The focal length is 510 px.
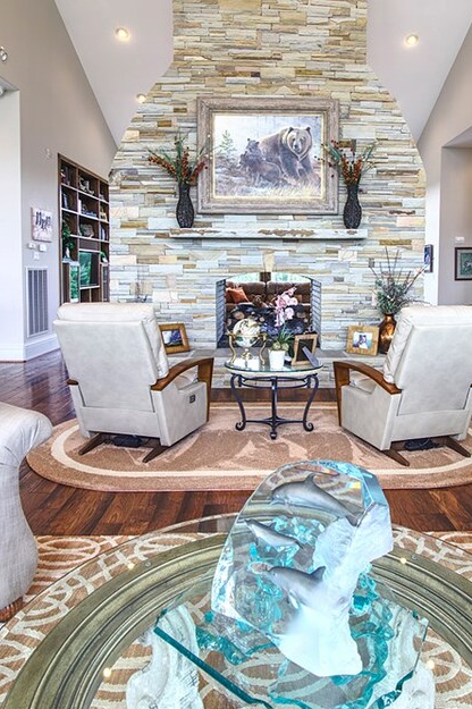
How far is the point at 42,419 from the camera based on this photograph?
1892 mm

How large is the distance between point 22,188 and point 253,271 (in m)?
3.06

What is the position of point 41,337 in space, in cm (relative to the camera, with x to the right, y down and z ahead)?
(-252, -26, 691)

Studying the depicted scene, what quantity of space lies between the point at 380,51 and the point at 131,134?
435cm

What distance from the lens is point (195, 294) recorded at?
17.6ft

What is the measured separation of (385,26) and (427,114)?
7.90 ft

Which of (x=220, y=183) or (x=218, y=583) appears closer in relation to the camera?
(x=218, y=583)

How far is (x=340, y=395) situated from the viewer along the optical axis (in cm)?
358

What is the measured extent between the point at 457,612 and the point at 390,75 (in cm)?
842

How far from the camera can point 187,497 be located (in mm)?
2739

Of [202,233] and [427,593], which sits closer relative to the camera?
[427,593]

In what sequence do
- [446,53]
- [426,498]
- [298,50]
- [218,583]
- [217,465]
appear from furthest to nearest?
[446,53], [298,50], [217,465], [426,498], [218,583]

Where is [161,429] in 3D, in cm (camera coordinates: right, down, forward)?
(-44, 44, 323)

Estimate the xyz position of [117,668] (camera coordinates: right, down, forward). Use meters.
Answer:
(-0.22, 0.59, 1.08)

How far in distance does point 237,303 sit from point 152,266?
1023 mm

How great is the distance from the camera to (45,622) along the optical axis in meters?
1.15

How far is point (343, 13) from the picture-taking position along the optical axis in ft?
15.9

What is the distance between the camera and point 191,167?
508 cm

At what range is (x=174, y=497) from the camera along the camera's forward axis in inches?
108

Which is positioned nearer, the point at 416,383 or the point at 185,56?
the point at 416,383

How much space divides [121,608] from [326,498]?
0.52 meters

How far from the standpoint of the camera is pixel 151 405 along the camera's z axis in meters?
3.15

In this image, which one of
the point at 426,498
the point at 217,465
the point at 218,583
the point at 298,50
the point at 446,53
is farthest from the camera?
the point at 446,53
